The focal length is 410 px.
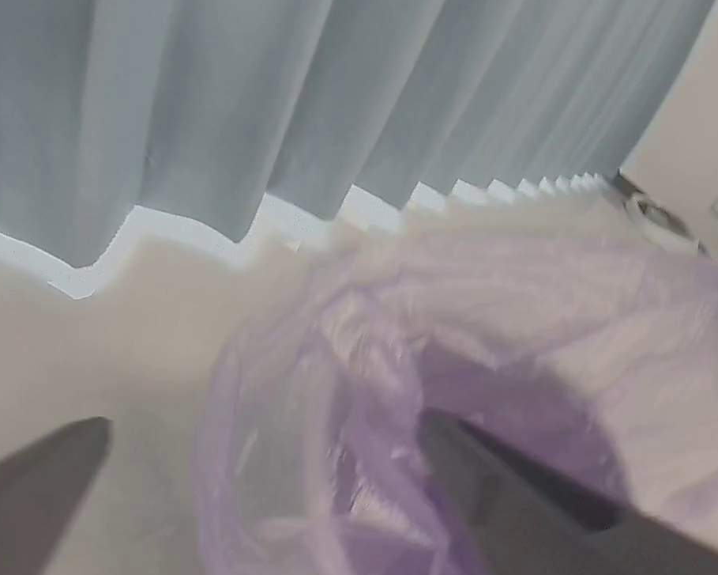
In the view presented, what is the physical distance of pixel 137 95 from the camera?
0.331m

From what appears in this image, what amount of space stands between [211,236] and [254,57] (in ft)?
0.907

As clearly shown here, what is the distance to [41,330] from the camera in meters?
0.344

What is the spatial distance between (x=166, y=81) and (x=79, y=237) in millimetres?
195

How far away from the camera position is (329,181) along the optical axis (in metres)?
0.586

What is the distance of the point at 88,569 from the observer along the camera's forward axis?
25.1cm

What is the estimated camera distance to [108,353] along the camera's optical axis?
1.223 feet

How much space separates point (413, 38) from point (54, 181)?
1.461 ft

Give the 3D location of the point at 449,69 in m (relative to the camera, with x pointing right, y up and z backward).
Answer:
(0.156, 0.335, -0.599)

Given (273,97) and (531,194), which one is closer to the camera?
(273,97)

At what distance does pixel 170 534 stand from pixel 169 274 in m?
0.301

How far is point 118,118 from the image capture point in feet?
1.037

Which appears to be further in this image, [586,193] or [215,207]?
[586,193]

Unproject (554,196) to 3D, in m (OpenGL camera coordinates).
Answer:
(0.709, 0.298, -1.421)

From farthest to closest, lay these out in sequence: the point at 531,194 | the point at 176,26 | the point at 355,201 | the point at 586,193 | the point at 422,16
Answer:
the point at 586,193 > the point at 531,194 > the point at 355,201 > the point at 422,16 > the point at 176,26

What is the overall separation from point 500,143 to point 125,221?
2.815ft

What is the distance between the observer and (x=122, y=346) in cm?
38.7

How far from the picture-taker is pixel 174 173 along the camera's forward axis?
444 mm

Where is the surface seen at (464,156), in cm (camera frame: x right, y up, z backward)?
(23.1, 26.8, -85.4)

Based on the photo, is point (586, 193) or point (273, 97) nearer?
point (273, 97)

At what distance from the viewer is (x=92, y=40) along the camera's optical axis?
0.738ft

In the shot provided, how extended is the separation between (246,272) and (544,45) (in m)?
0.726

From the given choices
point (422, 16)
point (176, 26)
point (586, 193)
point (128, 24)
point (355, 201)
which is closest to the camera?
point (128, 24)
